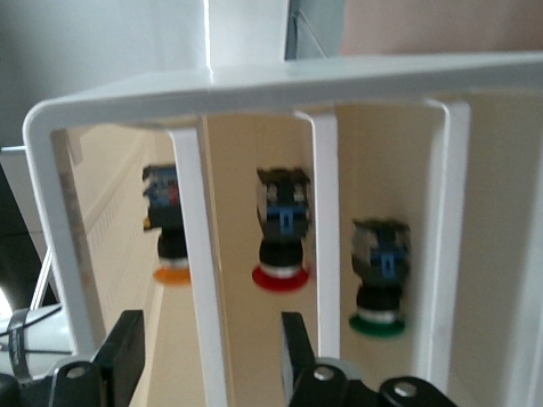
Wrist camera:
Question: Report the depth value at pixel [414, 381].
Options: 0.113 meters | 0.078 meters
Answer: 0.113 meters

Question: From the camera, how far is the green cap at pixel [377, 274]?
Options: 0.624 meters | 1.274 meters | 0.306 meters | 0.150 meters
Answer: 0.306 meters

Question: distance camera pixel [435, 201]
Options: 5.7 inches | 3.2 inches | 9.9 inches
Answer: 9.9 inches

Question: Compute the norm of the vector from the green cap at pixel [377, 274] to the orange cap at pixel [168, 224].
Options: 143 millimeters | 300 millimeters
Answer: 143 millimeters

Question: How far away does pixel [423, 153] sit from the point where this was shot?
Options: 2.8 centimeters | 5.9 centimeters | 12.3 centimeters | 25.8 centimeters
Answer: 25.8 centimeters

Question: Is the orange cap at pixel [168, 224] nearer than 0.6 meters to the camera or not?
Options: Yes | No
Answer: Yes

